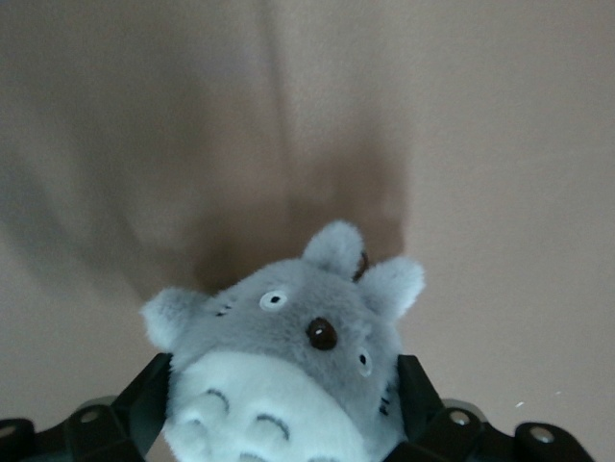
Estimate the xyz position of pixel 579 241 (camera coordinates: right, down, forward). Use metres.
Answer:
(0.125, 0.003, 0.172)

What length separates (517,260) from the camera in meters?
0.17

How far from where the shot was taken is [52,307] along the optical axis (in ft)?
0.50

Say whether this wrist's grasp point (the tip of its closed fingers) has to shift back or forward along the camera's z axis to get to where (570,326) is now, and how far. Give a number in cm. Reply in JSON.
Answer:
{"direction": "forward", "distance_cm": 3.3}

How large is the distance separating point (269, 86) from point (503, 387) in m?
0.21

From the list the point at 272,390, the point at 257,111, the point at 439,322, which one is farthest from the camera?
the point at 439,322

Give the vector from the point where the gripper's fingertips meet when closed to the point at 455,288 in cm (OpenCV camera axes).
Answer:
(7.8, -3.7, 1.1)

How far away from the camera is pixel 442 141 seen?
0.463 ft

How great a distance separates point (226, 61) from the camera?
11.9 cm

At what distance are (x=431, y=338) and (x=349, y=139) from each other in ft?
0.37

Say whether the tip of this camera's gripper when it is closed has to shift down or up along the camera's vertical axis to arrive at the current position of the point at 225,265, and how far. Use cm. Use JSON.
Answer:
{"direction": "up", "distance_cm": 5.0}

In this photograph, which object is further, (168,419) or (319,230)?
(319,230)

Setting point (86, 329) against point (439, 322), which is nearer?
point (86, 329)

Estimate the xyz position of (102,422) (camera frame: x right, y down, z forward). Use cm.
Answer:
(-5.8, 5.2, 10.2)

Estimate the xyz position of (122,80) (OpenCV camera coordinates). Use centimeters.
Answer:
(-6.0, -4.9, 11.8)

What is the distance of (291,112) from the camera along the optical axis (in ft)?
0.42

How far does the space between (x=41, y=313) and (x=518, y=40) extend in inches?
8.27

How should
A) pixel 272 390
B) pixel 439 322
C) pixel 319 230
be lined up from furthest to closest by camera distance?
pixel 439 322 > pixel 319 230 > pixel 272 390

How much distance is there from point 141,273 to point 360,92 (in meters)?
0.11

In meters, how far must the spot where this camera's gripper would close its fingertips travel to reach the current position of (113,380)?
0.08

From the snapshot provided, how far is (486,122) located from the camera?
140mm

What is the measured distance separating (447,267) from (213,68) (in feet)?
0.41

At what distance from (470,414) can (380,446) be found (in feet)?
0.10

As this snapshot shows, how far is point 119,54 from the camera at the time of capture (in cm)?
11.4

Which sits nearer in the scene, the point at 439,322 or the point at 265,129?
the point at 265,129

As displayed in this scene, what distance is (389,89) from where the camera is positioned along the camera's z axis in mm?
130

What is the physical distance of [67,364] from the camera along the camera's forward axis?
6.55 inches
